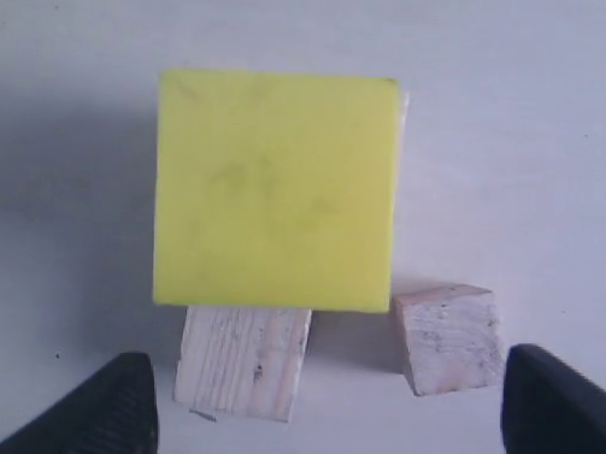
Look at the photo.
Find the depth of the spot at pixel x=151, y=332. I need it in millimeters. about 293 millimeters
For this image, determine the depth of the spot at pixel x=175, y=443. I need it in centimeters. about 29.2 centimeters
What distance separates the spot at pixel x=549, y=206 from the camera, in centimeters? about 28.2 centimeters
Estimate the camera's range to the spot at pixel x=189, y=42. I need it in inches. about 11.5 inches
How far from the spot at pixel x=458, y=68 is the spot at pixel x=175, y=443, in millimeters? about 228 millimeters
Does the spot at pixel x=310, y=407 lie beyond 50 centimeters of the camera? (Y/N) N
